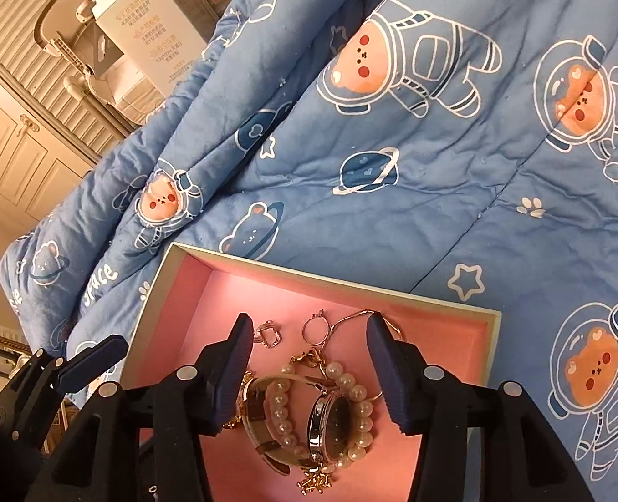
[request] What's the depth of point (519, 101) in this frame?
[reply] roughly 11.4 cm
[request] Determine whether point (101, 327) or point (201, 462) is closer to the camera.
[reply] point (201, 462)
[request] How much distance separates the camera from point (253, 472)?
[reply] roughly 13.8 cm
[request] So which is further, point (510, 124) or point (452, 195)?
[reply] point (452, 195)
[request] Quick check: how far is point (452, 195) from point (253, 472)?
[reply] roughly 22.5 cm
